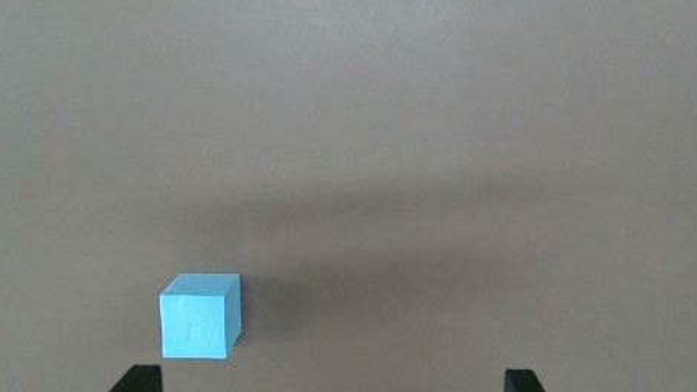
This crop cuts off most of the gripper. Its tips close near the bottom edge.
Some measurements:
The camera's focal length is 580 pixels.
- What advance is still needed to bring the fingertips level with the block located at (201, 316)? [centimetres] Digits only.
= 34.8
- Horizontal alignment with the block located at (201, 316) requires moving which way, left or right?
= left
